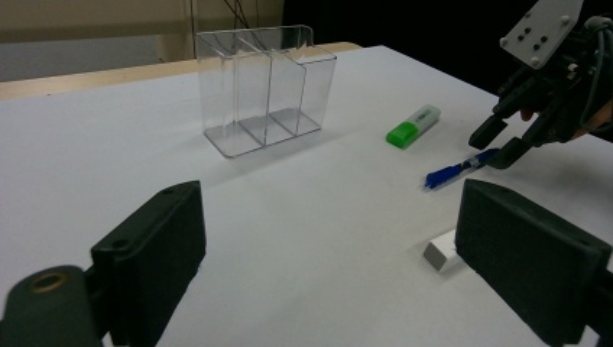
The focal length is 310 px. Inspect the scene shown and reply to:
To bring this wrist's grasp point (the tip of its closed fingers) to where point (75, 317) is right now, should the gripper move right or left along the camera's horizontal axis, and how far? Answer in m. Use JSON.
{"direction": "left", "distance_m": 0.047}

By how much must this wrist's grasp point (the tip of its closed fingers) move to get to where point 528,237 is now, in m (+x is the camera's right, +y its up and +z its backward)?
(0.042, -0.008, 0.041)

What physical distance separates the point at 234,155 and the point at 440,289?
21.3 cm

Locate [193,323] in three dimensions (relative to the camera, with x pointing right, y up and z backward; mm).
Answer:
(-67, -88, -183)

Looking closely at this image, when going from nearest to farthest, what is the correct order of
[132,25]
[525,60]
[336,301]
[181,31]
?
[336,301] → [525,60] → [132,25] → [181,31]

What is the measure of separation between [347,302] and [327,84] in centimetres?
22.0

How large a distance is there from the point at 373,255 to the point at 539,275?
0.575 feet

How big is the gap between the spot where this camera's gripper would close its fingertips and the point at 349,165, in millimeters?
217

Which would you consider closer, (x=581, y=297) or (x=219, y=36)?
(x=581, y=297)

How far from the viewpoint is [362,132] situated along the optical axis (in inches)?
15.09

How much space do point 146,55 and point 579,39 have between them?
2385 mm

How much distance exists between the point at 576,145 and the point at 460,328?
0.392 meters

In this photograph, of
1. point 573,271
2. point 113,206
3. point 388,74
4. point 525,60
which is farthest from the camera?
point 388,74

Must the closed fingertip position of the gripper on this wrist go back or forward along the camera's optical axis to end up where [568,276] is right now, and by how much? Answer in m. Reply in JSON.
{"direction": "back", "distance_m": 0.049}

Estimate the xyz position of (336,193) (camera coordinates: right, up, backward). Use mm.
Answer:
(27, -18, -291)

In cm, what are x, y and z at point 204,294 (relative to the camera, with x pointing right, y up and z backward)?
(-6.5, -7.6, -19.9)

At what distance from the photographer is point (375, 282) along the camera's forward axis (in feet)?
0.729

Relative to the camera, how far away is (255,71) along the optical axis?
0.871 ft

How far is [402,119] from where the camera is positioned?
426mm

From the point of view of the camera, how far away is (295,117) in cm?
33.3

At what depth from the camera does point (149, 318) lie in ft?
0.216

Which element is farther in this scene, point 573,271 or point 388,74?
point 388,74

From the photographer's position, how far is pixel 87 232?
0.220 m

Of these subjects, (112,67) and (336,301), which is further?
(112,67)

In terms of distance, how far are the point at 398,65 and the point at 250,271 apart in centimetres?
51.4

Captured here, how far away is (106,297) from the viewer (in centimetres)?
6.1

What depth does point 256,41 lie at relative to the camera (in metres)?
0.314
